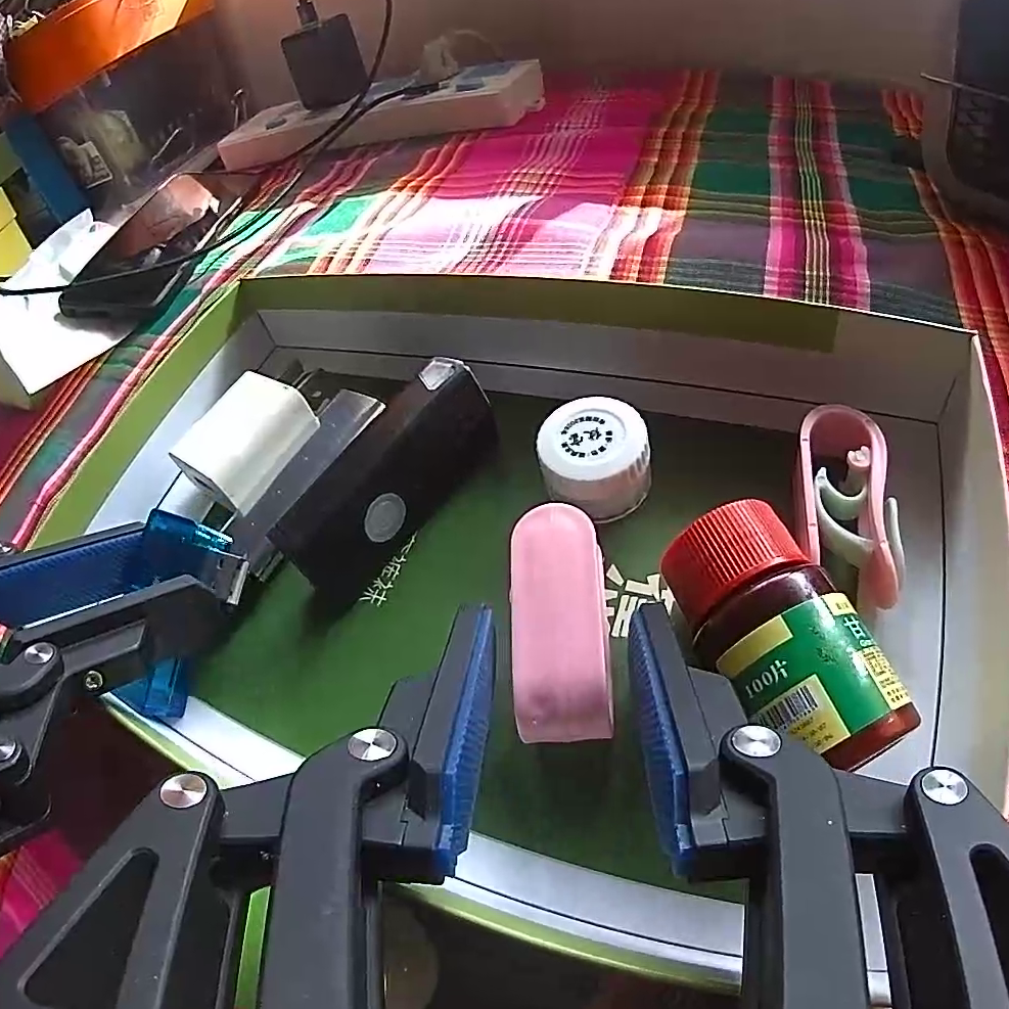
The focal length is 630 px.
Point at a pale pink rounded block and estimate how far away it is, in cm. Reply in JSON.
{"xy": [556, 566], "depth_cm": 12.3}
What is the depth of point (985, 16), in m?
0.16
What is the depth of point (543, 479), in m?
0.17
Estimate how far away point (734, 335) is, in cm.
15.8
